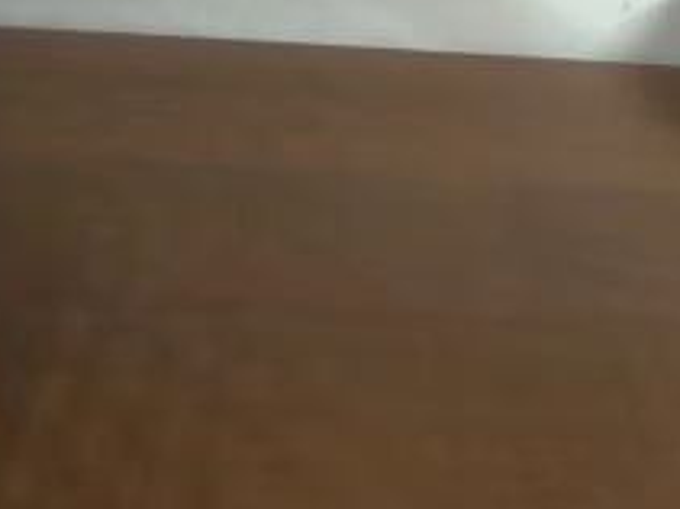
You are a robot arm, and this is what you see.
> the depth at the point at x=494, y=127 in centimetres? Roughly is fine. Spell it out.
Fifty-four centimetres
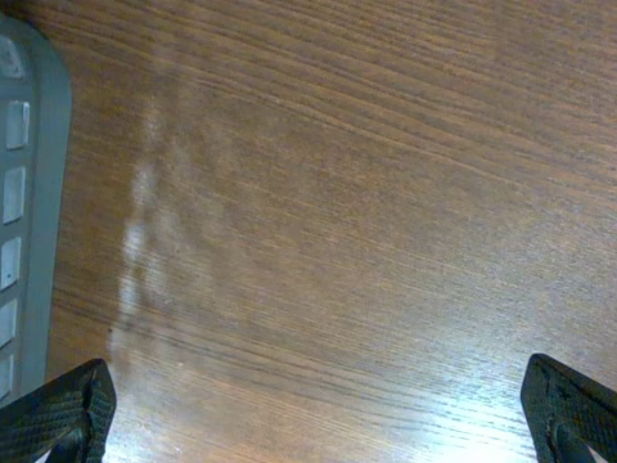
> the depth at the point at x=422, y=284 in centimetres? Roughly is fine. Spell it out.
Twenty-four centimetres
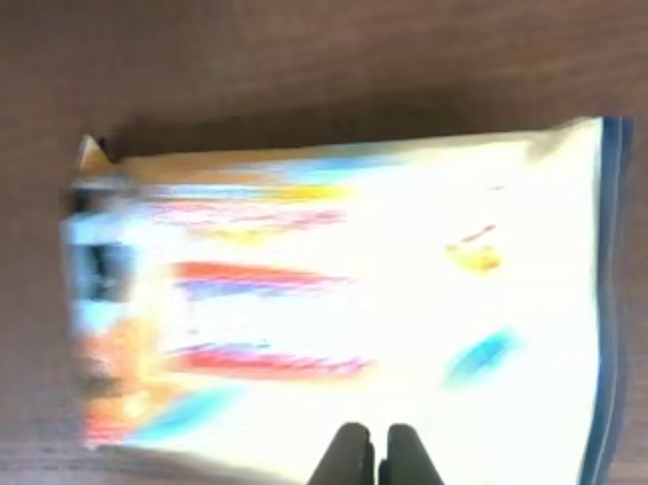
> the depth at the point at x=634, y=445 in centimetres? Roughly is fine. Spell it out.
Twenty-four centimetres
